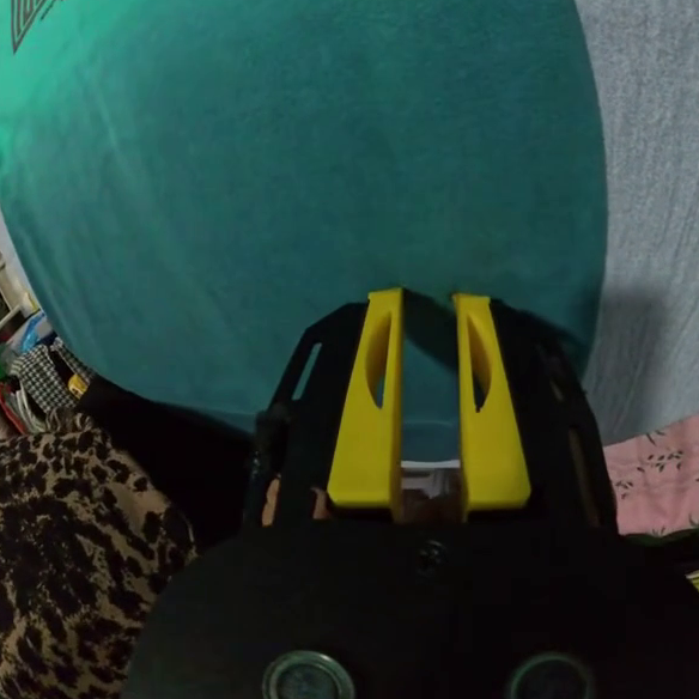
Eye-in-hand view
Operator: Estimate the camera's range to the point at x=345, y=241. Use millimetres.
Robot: 171 millimeters
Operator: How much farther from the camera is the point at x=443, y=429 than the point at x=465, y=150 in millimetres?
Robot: 126 millimeters
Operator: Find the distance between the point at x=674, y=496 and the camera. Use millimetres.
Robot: 448 millimeters
